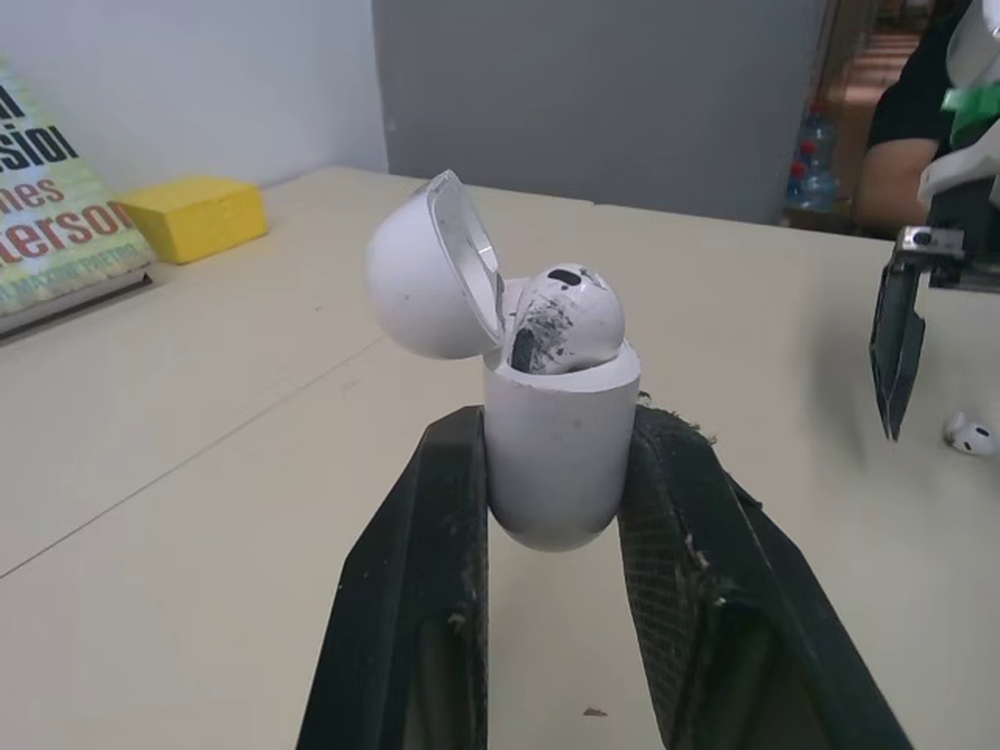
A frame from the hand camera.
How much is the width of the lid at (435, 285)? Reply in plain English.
About 1.7 centimeters.

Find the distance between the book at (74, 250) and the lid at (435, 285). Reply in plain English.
Looks like 50.6 centimeters.

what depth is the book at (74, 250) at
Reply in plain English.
Roughly 45.5 centimeters.

